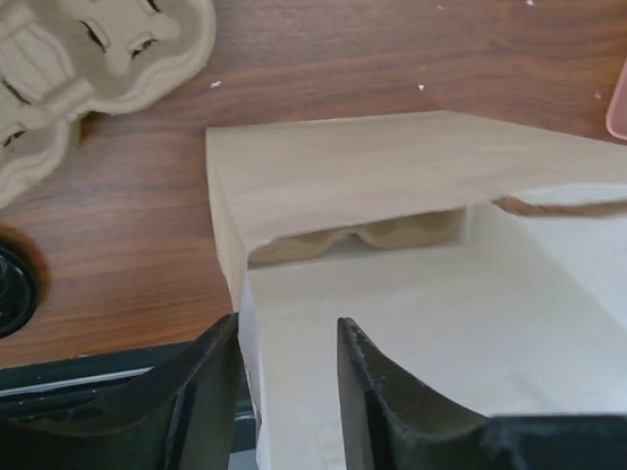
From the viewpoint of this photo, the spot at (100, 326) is 0.391 m away.
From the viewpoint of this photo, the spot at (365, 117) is 0.385 m away.
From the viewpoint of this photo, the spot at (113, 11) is 0.293 m away.
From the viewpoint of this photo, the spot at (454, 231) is 0.404 m away.
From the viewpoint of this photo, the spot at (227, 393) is 0.116 m away.
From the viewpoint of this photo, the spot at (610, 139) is 0.454 m away.
